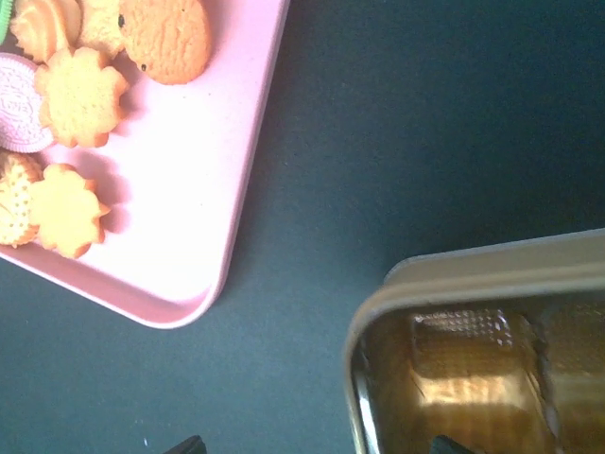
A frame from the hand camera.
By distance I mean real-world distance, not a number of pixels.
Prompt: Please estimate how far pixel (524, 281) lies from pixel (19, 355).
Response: Estimated: 26.3 centimeters.

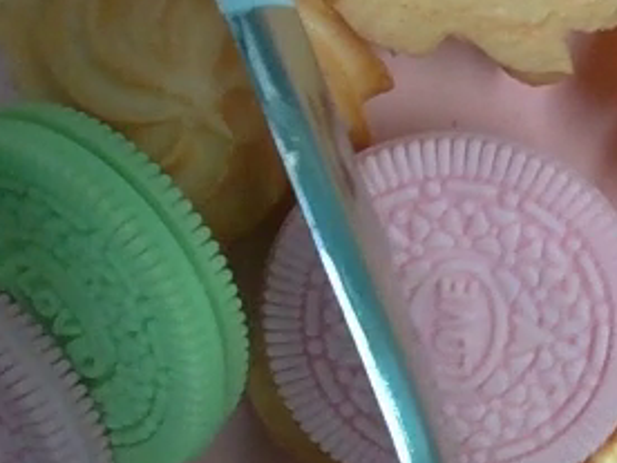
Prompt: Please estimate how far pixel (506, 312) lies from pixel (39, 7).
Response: Estimated: 6.2 centimeters.

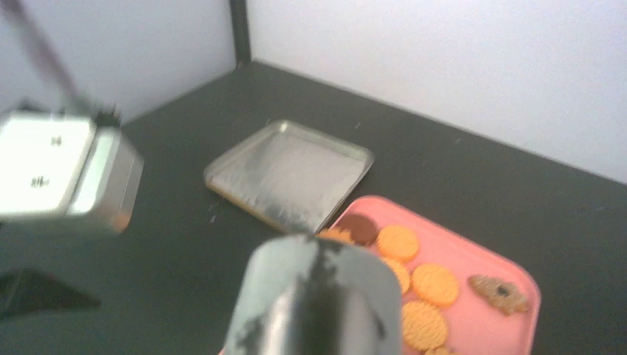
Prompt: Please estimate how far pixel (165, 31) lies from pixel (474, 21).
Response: Estimated: 54.9 centimeters.

